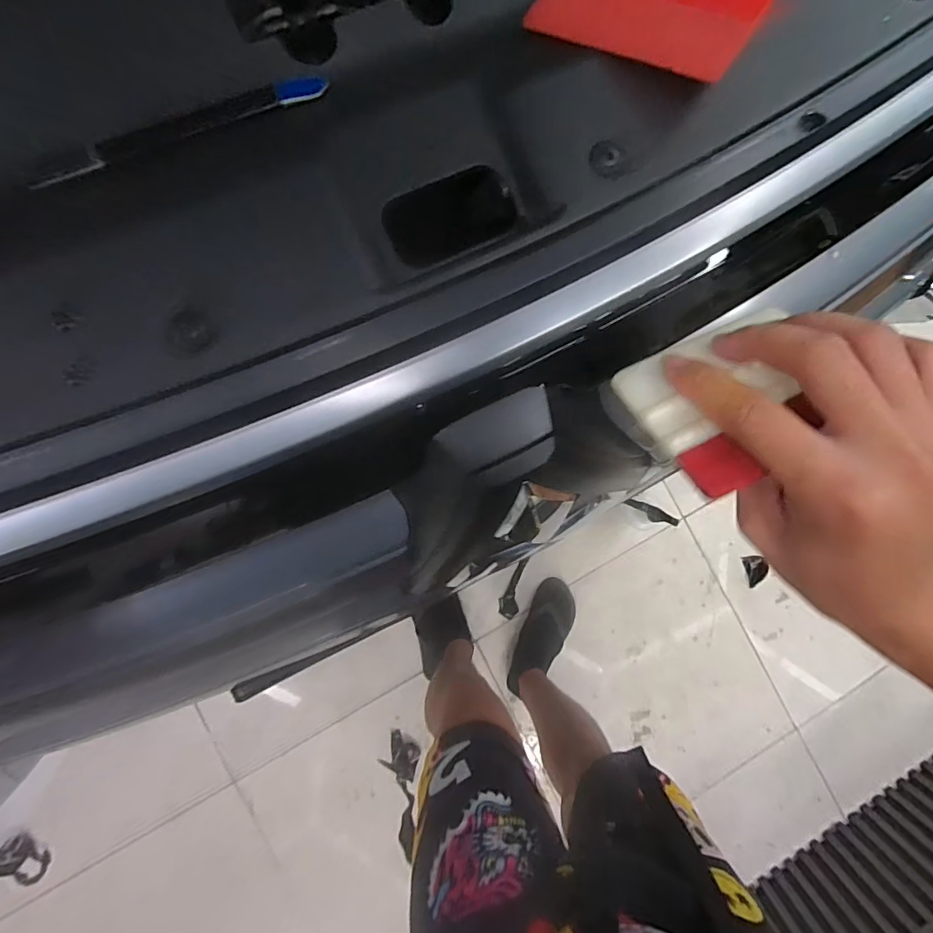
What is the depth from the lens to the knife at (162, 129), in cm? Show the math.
Opposite edges: (29, 179), (326, 82)
Physical size parallel to the image plane ≈ 14.5 cm
Apparent size = √((326 − 29)² + (179 − 82)²) = 312 px
Focal length ≈ 500 px
Distance from the camera = focal length × physical size / apparent size = 500 × 14.5 / 312 = 23.2 cm
